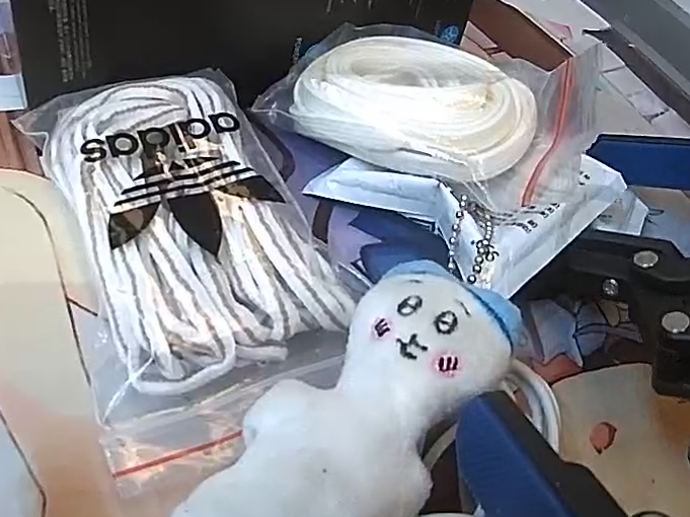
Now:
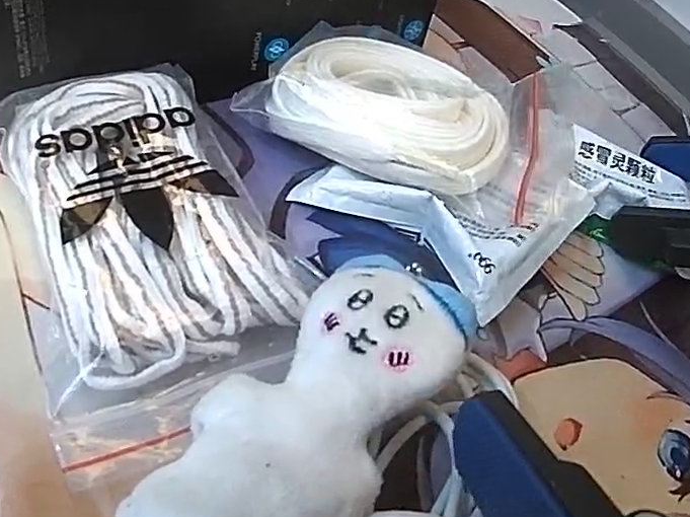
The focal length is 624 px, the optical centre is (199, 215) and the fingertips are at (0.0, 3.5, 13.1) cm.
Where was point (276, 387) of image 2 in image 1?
[328, 392]
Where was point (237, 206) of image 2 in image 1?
[283, 212]
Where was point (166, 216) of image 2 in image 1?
[214, 222]
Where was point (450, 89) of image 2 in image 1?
[472, 76]
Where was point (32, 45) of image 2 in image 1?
[75, 49]
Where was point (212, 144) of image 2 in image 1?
[257, 150]
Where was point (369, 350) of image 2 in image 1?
[420, 355]
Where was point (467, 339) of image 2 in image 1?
[512, 344]
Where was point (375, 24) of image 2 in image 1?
[408, 26]
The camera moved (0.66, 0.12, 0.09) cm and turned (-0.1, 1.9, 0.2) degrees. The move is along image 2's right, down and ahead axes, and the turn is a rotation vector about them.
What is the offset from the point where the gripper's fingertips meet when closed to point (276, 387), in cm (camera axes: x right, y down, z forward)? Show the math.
In image 1: (328, 392)
Lens distortion: too large to triangulate
Depth ~ 11.6 cm
Right of the camera = (x - centre x) * depth / focal length = (276 - 199) * 11.6 / 624 = 1.4 cm
Down from the camera = (y - centre y) * depth / focal length = (387 - 215) * 11.6 / 624 = 3.2 cm
From the fingertips = (right, down, depth) - fingertips = (1.4, 3.2, 11.6) - (0.0, 3.5, 13.1) = (1.4, -0.3, -1.5) cm
Between the fingers? yes
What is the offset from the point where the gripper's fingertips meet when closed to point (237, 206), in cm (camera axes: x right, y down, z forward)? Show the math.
In image 1: (283, 212)
Lens distortion: small
Without the rotation = (283, 212) rotated by (0.1, -1.9, -0.2) degrees = (262, 211)
Disparity in x = 262 - 237 = 25 px
Pixels from centre = 262 - 199 = 63 px
Depth = (focal length * move right - pixels from centre * move ahead) / disparity = (624 * 0.66 - 63 * 0.09) / 25 = (411.84 - 5.67) / 25 = 406.17 / 25 = 16.2 cm
Right of the camera = (x - centre x) * depth / focal length = (237 - 199) * 16.2 / 624 = 1.0 cm
Down from the camera = (y - centre y) * depth / focal length = (206 - 215) * 16.2 / 624 = -0.2 cm
From the fingertips = (right, down, depth) - fingertips = (1.0, -0.2, 16.2) - (0.0, 3.5, 13.1) = (1.0, -3.7, 3.1) cm
Between the fingers? no
